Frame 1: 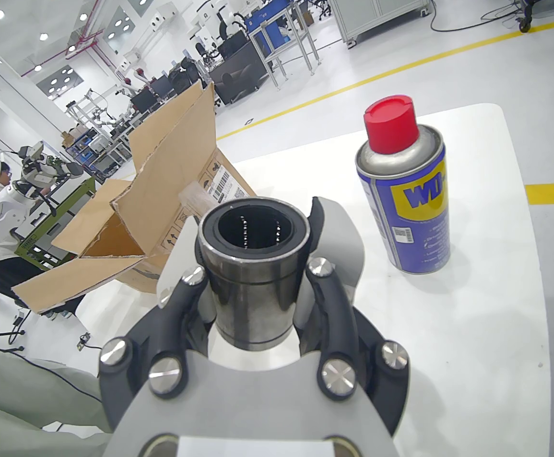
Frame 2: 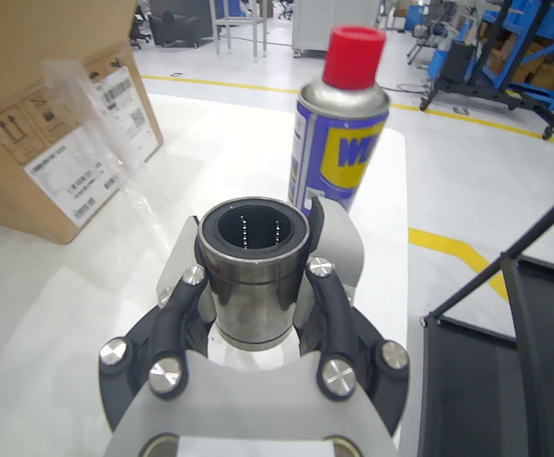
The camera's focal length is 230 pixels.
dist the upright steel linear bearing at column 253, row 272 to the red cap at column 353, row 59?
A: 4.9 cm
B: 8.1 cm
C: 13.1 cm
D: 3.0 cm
C
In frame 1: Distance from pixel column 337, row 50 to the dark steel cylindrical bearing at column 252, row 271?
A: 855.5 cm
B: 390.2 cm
B
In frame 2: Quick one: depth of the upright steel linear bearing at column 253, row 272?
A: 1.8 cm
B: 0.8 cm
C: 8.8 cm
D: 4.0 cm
C
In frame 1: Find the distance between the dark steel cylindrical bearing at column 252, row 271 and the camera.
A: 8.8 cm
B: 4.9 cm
A
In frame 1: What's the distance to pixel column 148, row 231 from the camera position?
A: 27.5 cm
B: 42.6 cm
A
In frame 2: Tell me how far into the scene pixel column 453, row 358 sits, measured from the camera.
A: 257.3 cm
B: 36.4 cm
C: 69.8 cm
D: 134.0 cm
C
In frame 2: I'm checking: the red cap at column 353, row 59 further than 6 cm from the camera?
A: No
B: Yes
B
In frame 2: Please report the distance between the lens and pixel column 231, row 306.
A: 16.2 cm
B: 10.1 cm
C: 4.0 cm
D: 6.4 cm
B
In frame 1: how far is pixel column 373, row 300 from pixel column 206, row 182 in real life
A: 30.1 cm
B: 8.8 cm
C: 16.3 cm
A
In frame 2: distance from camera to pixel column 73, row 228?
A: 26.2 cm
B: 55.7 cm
A
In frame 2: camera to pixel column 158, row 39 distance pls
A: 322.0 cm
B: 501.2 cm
A
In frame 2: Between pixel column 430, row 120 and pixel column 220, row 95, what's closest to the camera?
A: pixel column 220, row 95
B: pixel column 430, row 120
B
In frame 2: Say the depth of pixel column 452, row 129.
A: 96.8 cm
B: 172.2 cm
B
